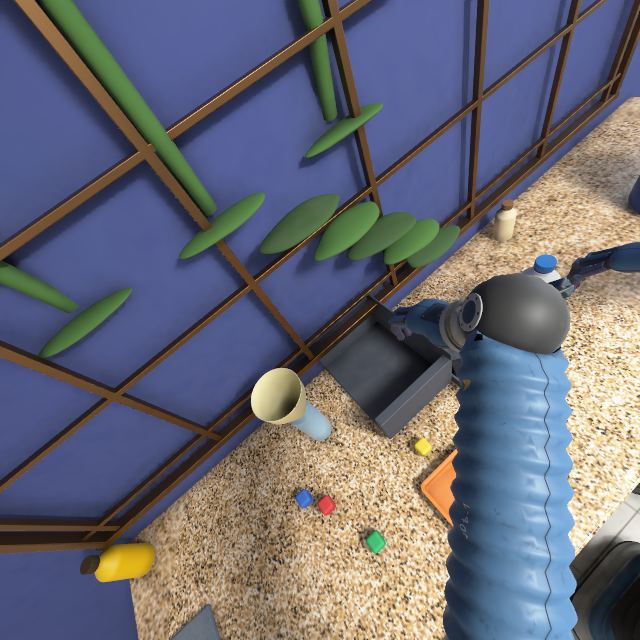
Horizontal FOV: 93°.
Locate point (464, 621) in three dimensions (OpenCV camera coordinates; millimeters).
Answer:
(105, 220, 218)

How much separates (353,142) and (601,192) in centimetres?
97.5

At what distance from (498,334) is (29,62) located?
0.557 meters

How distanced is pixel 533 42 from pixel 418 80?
402mm

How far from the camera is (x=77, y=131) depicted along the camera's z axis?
1.230 feet

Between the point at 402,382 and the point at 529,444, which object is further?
the point at 402,382

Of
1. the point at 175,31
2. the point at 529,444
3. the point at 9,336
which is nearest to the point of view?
the point at 529,444

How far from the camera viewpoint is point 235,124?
1.541 ft

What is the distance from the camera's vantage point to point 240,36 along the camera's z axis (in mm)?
415

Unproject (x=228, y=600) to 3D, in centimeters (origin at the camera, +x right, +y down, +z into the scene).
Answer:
(-22.5, 69.1, 73.8)

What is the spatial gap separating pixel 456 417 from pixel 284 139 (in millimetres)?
512

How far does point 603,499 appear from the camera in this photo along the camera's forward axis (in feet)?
2.013

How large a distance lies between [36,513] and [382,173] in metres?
1.060

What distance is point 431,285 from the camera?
3.412 feet

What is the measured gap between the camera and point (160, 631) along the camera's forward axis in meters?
0.751

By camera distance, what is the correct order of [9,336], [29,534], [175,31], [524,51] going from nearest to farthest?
[175,31] → [9,336] → [29,534] → [524,51]

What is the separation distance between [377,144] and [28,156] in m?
0.580

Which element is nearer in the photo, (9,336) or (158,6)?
(158,6)

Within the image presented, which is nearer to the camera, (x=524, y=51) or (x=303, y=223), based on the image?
(x=303, y=223)

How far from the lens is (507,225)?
980mm

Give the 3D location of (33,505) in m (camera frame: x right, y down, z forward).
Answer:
(-0.612, 0.396, 0.640)

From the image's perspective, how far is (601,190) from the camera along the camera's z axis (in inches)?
40.02

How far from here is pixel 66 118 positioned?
0.364 meters
